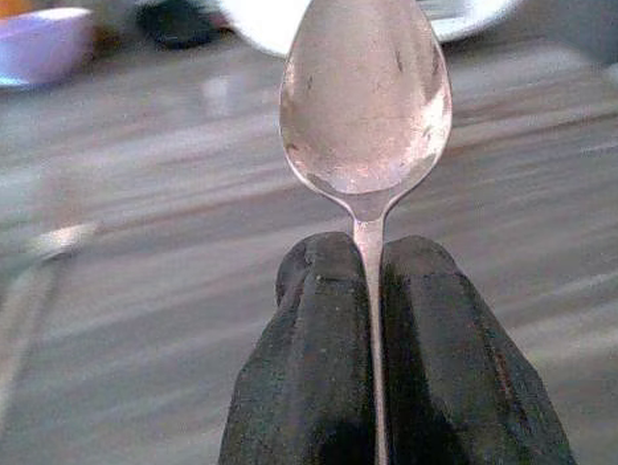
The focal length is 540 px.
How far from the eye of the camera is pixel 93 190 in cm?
35.3

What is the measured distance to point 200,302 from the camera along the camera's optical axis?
0.236m

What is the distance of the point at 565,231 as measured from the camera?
23.1 cm

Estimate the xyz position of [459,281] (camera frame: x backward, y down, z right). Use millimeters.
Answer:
(-78, 7, 22)

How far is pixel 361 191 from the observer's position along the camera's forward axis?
0.112m

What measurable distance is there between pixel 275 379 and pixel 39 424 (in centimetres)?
16.8

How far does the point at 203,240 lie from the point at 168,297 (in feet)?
0.145

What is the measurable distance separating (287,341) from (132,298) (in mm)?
194

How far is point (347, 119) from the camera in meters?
0.116

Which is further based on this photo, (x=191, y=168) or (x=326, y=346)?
(x=191, y=168)

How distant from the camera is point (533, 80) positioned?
1.262 ft

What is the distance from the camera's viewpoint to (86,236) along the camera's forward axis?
0.300m

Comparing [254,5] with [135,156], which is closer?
[135,156]

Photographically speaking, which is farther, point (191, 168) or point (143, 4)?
point (143, 4)

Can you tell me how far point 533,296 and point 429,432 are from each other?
0.159m

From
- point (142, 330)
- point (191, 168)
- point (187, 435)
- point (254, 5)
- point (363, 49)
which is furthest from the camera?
point (254, 5)

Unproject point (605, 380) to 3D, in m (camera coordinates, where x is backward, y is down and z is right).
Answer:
(-0.166, 0.047, 0.094)

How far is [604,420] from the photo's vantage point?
0.155m

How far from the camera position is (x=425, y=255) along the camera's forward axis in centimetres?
9.3

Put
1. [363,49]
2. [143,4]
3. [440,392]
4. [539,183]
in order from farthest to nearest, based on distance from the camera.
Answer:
1. [143,4]
2. [539,183]
3. [363,49]
4. [440,392]

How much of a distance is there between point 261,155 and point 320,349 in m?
0.299

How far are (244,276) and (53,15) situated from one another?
1.768ft

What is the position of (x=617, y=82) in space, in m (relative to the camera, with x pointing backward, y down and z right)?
(-0.356, -0.103, 0.212)
